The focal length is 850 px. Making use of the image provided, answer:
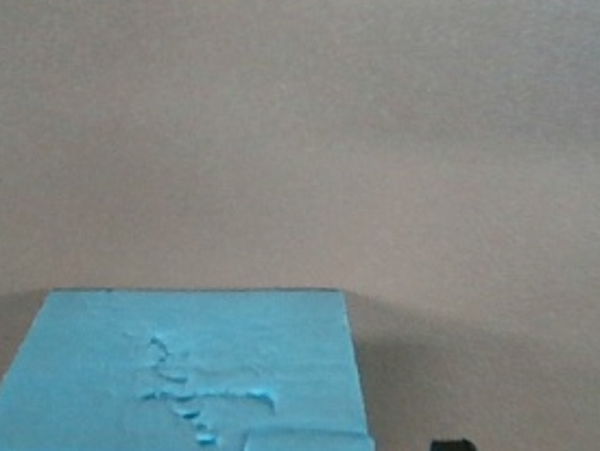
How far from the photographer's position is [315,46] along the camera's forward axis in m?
0.161

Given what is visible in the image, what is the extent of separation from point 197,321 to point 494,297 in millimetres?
62

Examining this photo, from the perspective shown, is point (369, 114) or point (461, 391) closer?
point (369, 114)

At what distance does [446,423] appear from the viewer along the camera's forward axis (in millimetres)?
190

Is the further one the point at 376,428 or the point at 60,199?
the point at 376,428

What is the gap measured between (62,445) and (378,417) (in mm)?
83

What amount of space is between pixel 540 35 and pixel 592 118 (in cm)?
2.0

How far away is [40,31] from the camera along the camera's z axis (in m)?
0.157

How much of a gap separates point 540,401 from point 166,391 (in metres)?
0.089

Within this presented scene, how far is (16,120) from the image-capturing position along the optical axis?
16.3 centimetres

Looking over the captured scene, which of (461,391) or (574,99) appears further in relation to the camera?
(461,391)

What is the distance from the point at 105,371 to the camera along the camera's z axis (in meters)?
0.145

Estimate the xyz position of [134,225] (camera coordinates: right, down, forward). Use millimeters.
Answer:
(-34, 0, 171)

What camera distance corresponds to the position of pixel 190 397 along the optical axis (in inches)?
5.45

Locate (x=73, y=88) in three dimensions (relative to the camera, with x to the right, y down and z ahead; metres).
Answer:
(-0.044, -0.027, 0.161)

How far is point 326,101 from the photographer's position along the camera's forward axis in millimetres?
164

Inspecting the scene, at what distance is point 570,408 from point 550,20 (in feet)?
0.275

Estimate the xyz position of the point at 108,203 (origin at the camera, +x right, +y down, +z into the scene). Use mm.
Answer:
(-39, -5, 169)

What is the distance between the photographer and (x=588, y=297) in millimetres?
181

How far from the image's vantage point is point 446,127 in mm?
168
